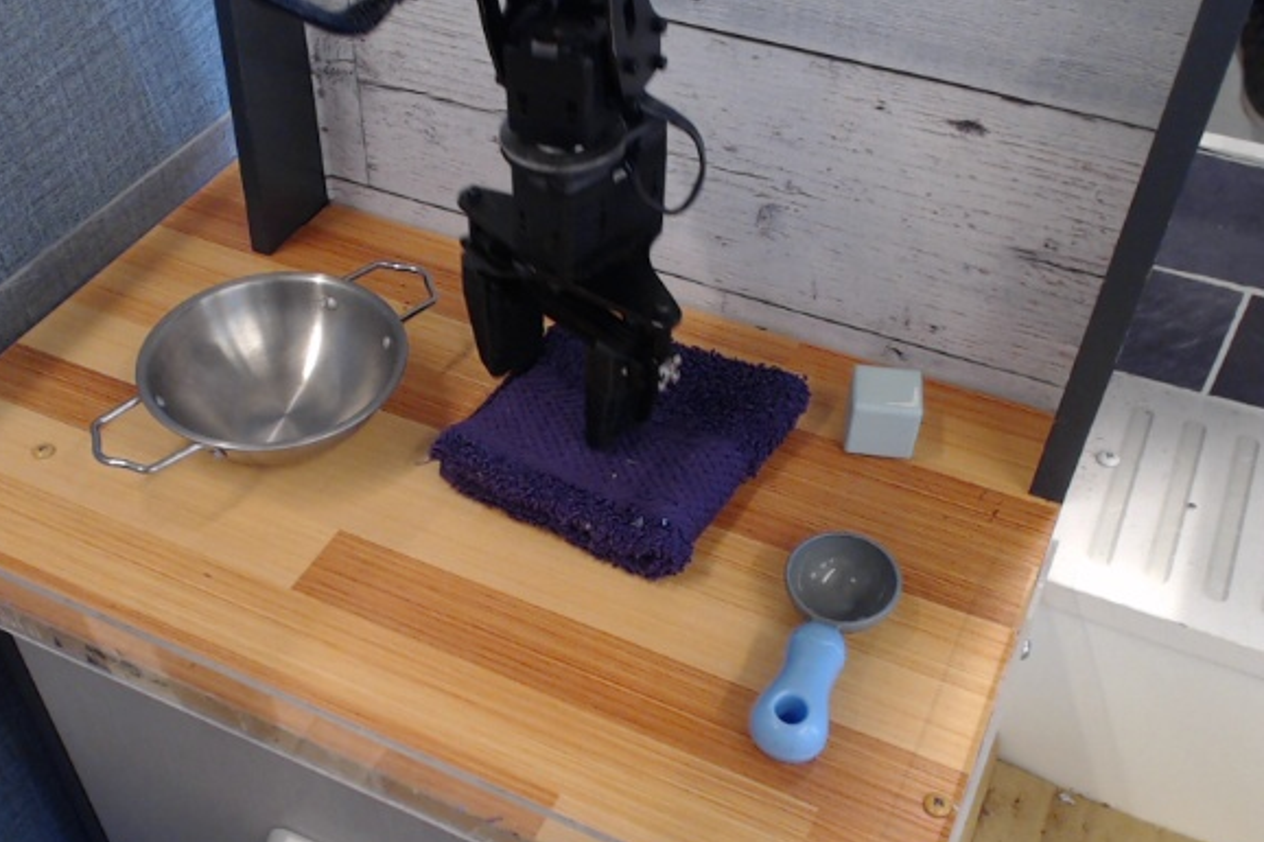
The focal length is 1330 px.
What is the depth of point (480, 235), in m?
0.474
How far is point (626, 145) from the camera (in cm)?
41.9
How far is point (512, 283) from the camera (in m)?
0.475
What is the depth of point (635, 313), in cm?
42.4
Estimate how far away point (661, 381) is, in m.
0.440
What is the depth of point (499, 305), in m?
0.483
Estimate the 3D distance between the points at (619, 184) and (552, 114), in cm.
3.8
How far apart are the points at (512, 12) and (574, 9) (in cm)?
1.9
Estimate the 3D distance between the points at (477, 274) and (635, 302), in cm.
7.1
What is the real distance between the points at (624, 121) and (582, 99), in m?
0.034
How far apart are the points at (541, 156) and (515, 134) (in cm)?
1.2
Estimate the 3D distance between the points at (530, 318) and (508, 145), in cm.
9.9
